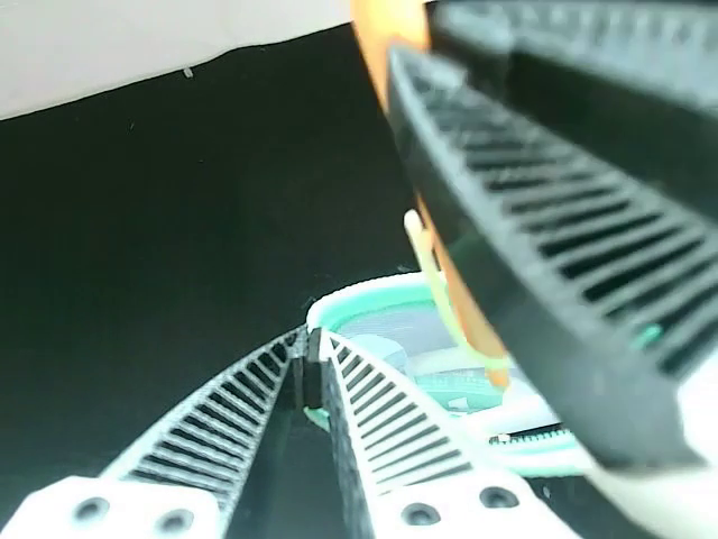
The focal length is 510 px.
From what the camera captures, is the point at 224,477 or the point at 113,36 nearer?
the point at 224,477

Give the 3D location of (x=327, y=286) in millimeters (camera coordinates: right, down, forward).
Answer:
(-20, 11, 322)

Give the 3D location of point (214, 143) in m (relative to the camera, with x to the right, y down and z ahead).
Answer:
(-0.100, -0.087, 0.352)

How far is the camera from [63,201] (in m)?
0.364

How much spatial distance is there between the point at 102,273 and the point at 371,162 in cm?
20.0

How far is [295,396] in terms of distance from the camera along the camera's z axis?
128mm

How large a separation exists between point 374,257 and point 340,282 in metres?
0.026

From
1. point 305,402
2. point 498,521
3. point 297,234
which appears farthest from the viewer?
point 297,234

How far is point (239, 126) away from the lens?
0.351 metres

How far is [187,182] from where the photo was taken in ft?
1.151

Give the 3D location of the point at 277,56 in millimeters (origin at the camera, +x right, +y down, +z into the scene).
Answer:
(-56, -148, 354)

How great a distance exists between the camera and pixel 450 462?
3.36 inches

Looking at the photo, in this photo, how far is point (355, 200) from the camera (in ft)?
1.077

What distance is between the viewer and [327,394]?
126 mm

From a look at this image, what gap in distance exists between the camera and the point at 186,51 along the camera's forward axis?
1.197 feet

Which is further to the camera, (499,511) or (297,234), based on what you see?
(297,234)

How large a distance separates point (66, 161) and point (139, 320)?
0.133m

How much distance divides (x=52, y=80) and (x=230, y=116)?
14.8cm

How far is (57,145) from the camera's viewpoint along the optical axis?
372mm

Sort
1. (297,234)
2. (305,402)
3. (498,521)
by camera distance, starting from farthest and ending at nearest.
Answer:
(297,234), (305,402), (498,521)

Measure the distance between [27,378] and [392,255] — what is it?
26.1cm

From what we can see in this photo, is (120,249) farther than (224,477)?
Yes

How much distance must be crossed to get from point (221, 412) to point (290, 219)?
241mm
